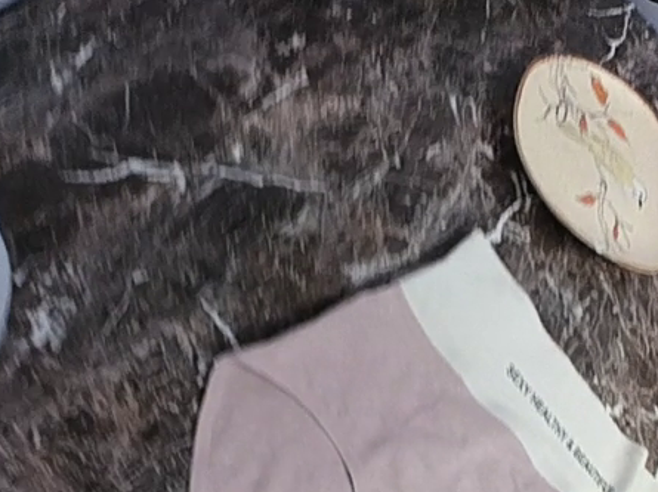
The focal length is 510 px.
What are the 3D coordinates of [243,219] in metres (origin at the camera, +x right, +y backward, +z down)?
(-0.052, -0.305, -0.016)

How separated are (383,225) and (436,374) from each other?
10.0cm

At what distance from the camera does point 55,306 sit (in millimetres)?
261

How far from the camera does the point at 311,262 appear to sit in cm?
30.4

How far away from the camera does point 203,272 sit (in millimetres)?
288

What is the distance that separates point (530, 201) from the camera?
359 millimetres

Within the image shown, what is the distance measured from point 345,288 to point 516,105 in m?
0.19

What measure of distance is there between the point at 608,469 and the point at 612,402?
0.05 meters

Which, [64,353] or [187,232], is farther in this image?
[187,232]

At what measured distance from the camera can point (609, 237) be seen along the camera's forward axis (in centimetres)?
35.2

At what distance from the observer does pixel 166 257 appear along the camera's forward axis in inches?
11.25

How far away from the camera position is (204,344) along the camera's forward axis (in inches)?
10.78

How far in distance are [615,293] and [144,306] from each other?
0.34 m

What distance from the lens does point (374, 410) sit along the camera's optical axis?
0.28 m

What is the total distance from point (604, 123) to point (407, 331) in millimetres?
275

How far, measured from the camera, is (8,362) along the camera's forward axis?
0.799 ft

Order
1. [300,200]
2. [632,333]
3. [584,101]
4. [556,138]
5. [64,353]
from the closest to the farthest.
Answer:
[64,353] < [300,200] < [632,333] < [556,138] < [584,101]

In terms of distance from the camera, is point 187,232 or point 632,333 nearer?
point 187,232

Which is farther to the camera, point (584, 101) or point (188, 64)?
point (584, 101)

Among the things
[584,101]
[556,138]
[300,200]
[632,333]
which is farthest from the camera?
[584,101]

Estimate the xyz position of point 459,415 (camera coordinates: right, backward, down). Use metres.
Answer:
(0.079, -0.290, 0.103)

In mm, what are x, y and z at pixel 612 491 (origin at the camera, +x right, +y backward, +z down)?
(202, -292, 173)

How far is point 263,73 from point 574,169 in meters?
0.25
